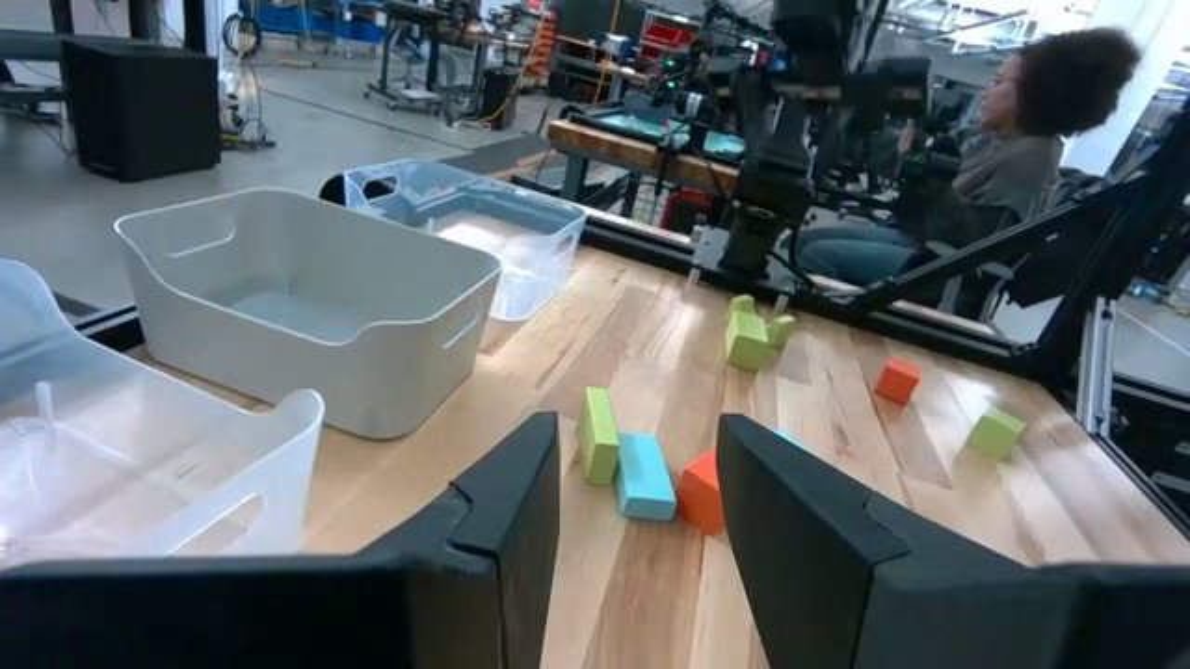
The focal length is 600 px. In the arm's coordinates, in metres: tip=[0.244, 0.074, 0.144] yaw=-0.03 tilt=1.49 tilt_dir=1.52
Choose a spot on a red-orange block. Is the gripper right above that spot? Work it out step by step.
Red-orange block: at (700, 502)
Where the gripper would land: below the image
Gap right in the image ≈ 0.079 m
Gap up in the image ≈ 0.176 m
Image right, in the arm's axes = (cos(yaw), sin(yaw)) = (cos(-0.03), sin(-0.03)) = (1.000, -0.030)
Image up, in the arm's axes = (-sin(yaw), cos(yaw)) = (0.030, 1.000)
Move = gap right × image right + gap up × image up = 0.079 × (1.000, -0.030) + 0.176 × (0.030, 1.000) = (0.084, 0.174) m
New position = tip + move = (0.244, 0.074) + (0.084, 0.174) = (0.328, 0.248) m
Distance to move = √(0.084² + 0.174²) = 0.193 m
Lined up (within 0.02 m)? 0.193 ≥ 0.02, so no
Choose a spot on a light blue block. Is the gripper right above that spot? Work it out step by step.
Light blue block: at (642, 474)
Where the gripper would land: below the image
Gap right in the image ≈ 0.047 m
Gap up in the image ≈ 0.194 m
Image right, in the arm's axes = (cos(yaw), sin(yaw)) = (cos(-0.03), sin(-0.03)) = (1.000, -0.030)
Image up, in the arm's axes = (-sin(yaw), cos(yaw)) = (0.030, 1.000)
Move = gap right × image right + gap up × image up = 0.047 × (1.000, -0.030) + 0.194 × (0.030, 1.000) = (0.053, 0.193) m
New position = tip + move = (0.244, 0.074) + (0.053, 0.193) = (0.297, 0.267) m
Distance to move = √(0.053² + 0.193²) = 0.200 m
Lined up (within 0.02 m)? 0.200 ≥ 0.02, so no
